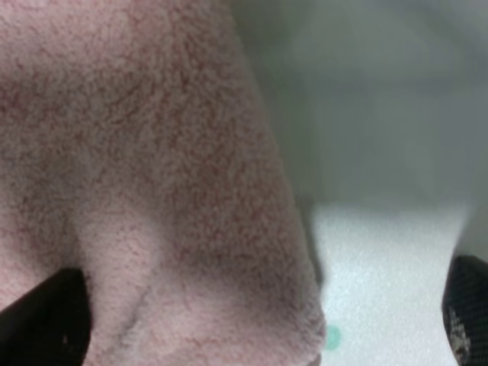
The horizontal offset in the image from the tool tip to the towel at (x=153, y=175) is 0.025 m left.
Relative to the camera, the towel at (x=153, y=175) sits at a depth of 0.108 m.
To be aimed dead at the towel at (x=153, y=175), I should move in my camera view up.
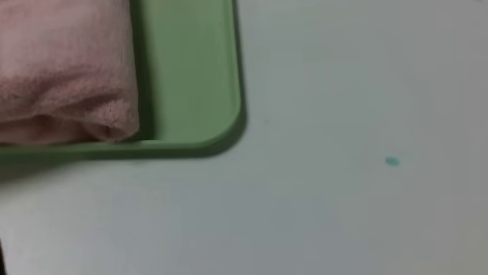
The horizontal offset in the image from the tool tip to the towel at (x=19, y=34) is 0.133 m left.
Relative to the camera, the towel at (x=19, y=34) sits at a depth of 0.373 m.
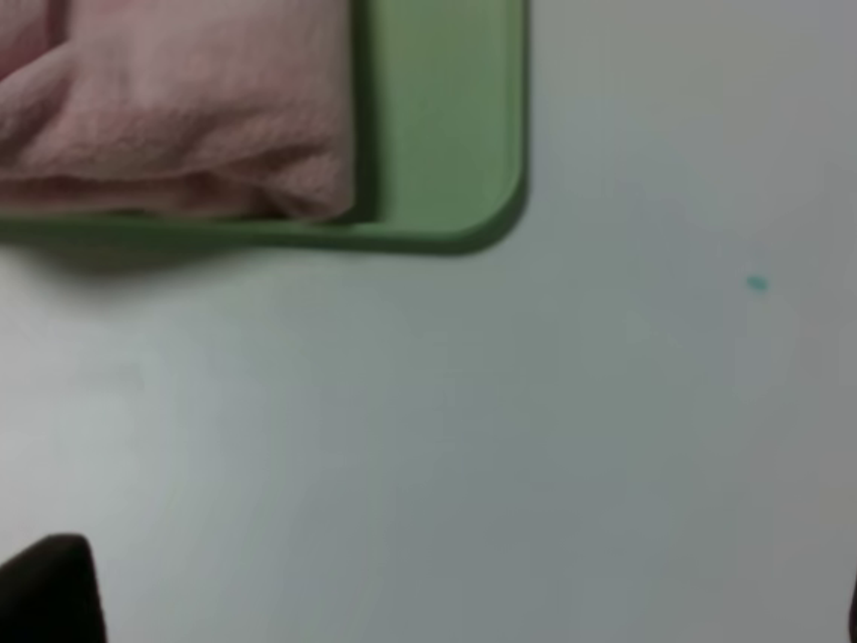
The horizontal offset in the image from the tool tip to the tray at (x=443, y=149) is 0.001 m left.
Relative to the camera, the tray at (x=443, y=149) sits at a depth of 0.383 m.
